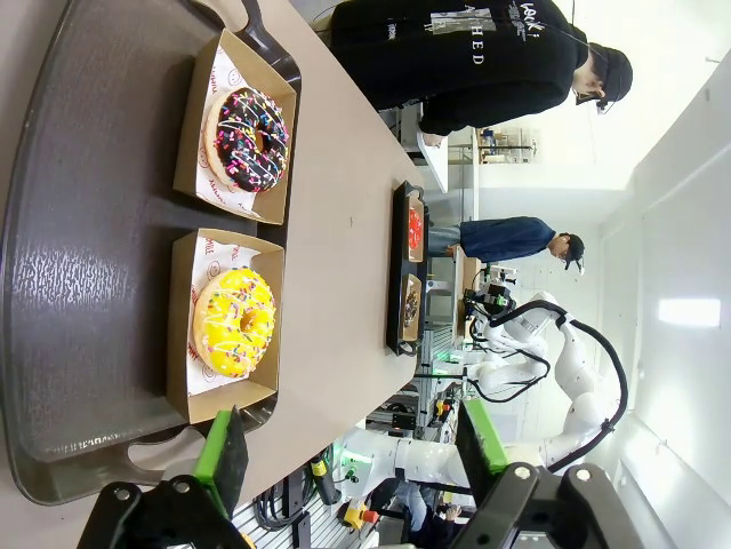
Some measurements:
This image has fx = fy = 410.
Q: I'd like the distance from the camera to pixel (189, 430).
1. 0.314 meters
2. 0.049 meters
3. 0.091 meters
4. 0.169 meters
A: 1.
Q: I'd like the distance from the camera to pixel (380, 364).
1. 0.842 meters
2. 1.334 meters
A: 1.
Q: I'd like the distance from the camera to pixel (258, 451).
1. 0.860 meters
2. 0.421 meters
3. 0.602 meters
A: 2.
